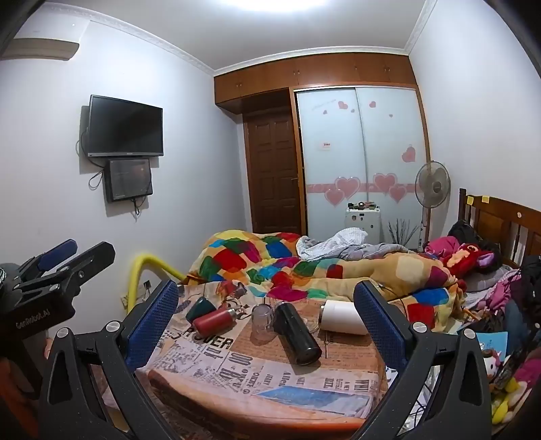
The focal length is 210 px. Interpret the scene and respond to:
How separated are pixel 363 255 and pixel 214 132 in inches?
91.16

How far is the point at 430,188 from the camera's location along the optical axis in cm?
138.1

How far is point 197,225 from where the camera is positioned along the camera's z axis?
2162mm

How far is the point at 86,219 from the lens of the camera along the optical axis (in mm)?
978

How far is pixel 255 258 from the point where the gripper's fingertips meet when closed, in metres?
1.047

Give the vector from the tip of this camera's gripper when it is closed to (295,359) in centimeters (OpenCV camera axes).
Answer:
(6.8, 26.2, 25.6)

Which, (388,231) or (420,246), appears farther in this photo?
(388,231)

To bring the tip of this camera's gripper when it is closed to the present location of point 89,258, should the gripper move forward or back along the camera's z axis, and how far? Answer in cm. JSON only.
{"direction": "back", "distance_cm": 2.3}

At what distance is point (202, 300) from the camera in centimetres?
59.2

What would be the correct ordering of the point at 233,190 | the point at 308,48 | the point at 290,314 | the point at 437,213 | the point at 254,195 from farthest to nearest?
1. the point at 254,195
2. the point at 233,190
3. the point at 308,48
4. the point at 437,213
5. the point at 290,314

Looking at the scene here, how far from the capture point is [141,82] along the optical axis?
1.261 meters

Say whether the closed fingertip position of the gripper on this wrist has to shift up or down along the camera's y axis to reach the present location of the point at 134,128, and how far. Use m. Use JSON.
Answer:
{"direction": "up", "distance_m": 0.759}

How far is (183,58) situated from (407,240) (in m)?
3.264

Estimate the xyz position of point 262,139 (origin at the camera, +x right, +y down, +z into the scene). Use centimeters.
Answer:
(-2.5, -127.5, 298.6)

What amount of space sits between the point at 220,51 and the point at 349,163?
6.493 feet

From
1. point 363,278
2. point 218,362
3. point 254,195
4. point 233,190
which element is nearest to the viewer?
point 218,362

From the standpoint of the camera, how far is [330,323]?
0.461m

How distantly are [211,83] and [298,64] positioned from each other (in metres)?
1.165

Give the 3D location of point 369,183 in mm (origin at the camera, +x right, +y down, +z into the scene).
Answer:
(1156, -445, 2065)

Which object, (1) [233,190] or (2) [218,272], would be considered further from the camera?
(1) [233,190]

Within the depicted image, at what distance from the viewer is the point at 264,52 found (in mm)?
1897

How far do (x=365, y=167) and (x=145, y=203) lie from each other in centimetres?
218.2

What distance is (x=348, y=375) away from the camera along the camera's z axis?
0.339 meters

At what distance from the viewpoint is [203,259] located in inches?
44.42

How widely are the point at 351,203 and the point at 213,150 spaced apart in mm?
1750

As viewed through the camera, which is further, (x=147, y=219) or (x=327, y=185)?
(x=327, y=185)

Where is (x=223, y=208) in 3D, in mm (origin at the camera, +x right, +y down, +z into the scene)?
(-527, -197, 2690)
